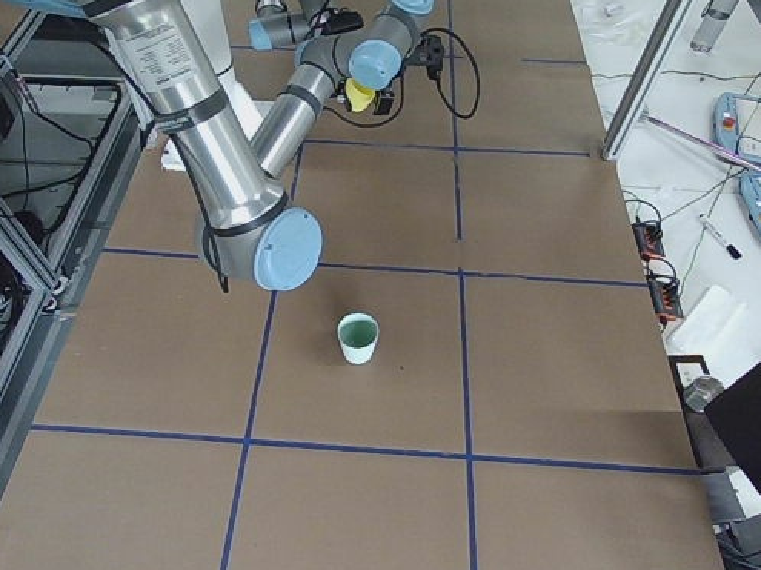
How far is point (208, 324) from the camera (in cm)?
116.1
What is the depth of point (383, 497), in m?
0.97
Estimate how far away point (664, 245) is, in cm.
141.2
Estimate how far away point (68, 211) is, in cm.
229.9
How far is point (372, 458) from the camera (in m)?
1.01
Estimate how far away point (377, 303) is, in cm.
119.3
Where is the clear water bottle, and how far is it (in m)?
(721, 5), 1.810 m
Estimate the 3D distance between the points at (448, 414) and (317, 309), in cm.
34.0
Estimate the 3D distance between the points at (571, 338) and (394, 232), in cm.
44.4
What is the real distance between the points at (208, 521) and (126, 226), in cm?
69.9
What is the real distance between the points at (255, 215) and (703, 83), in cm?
170.9
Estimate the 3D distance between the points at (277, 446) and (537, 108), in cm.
114.4
